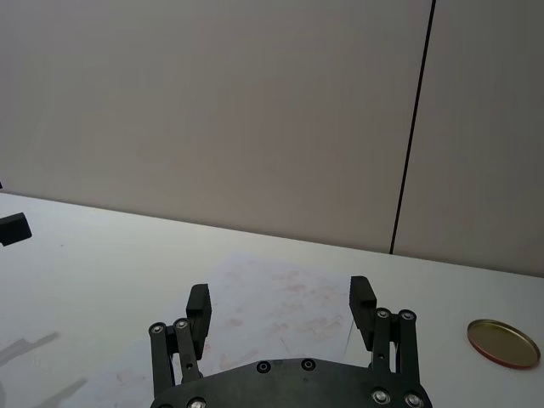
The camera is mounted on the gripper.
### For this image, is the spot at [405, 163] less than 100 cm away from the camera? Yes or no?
yes

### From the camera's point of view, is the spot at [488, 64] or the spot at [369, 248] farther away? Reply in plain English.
Out of the spot at [369, 248] and the spot at [488, 64], the one further from the camera is the spot at [369, 248].

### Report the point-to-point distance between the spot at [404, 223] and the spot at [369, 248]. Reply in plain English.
Measured in 3D, the distance from the spot at [404, 223] to the spot at [369, 248] is 7.1 cm.

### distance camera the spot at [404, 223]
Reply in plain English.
The depth at the spot at [404, 223] is 53.4 cm.

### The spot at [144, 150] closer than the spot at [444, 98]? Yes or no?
no

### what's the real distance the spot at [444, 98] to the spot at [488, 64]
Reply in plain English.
The 3D distance between the spot at [444, 98] and the spot at [488, 64] comes to 6.5 cm.

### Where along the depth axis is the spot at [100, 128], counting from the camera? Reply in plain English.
Judging by eye, the spot at [100, 128] is 62.7 cm from the camera.

